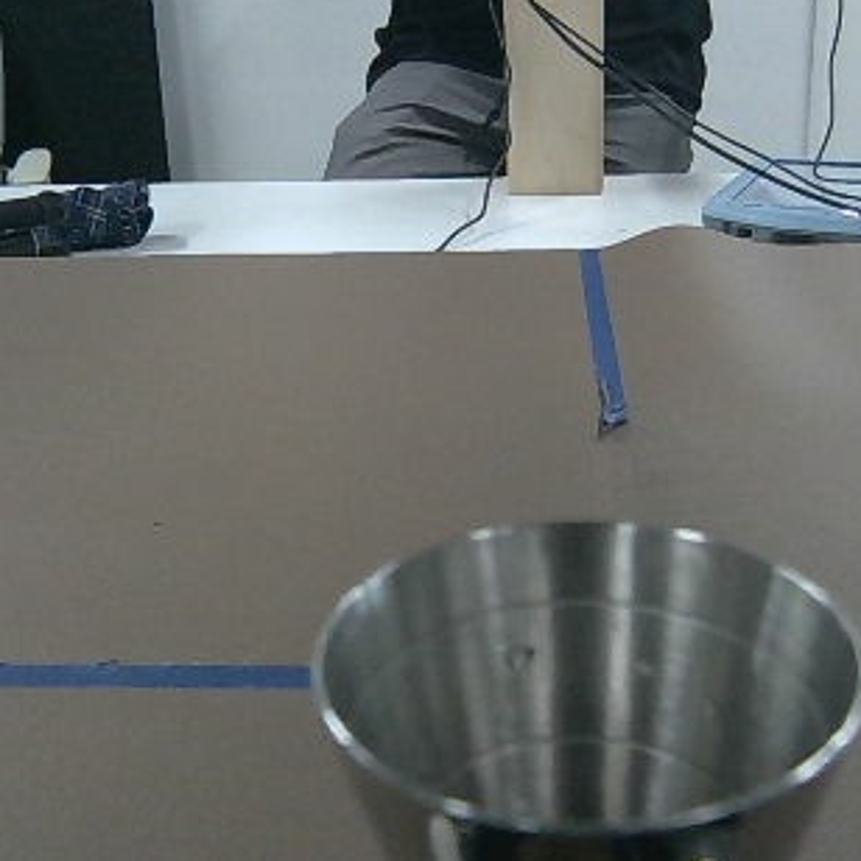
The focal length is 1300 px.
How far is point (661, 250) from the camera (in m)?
0.67
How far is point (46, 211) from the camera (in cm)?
104.1
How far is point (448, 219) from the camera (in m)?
1.21
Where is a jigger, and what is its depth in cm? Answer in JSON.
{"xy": [591, 719], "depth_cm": 13.9}
